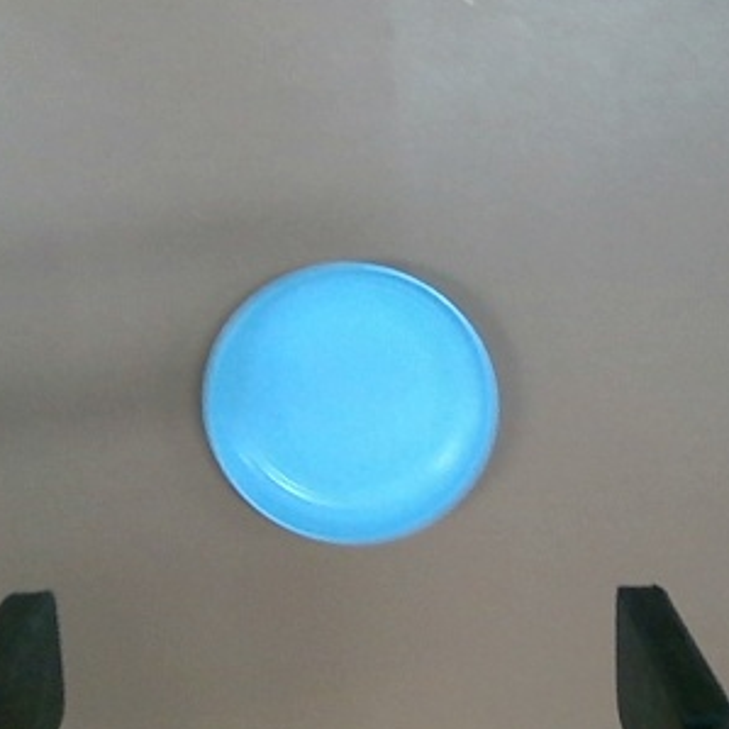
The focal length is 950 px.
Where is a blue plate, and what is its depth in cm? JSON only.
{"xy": [349, 379], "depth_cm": 65.9}
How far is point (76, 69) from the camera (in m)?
0.633
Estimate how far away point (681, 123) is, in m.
0.639
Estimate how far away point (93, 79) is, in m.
0.634
